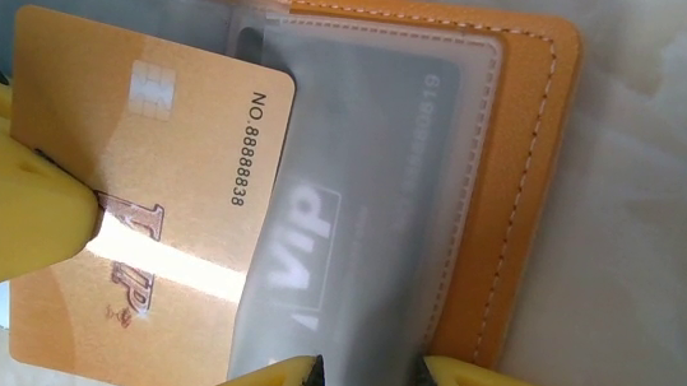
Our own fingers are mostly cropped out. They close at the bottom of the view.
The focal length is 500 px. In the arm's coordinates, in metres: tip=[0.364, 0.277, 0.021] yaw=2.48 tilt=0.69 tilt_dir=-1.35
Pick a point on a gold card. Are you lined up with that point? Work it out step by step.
Gold card: pixel (171, 128)
Going straight down, the gripper lands at: (386, 370)
Error right in the image ≈ -0.046 m
Error up in the image ≈ 0.049 m
Image right, in the arm's axes = (cos(yaw), sin(yaw)) = (cos(2.48), sin(2.48)) = (-0.789, 0.614)
Image up, in the arm's axes = (-sin(yaw), cos(yaw)) = (-0.614, -0.789)
Move = error right * image right + error up * image up = -0.046 * (-0.789, 0.614) + 0.049 * (-0.614, -0.789) = (0.006, -0.067) m
New position = tip + move = (0.364, 0.277) + (0.006, -0.067) = (0.370, 0.210) m
Length of the move = sqrt(0.006^2 + (-0.067)^2) = 0.067 m
Lined up (within 0.02 m)? 0.067 >= 0.02, so no
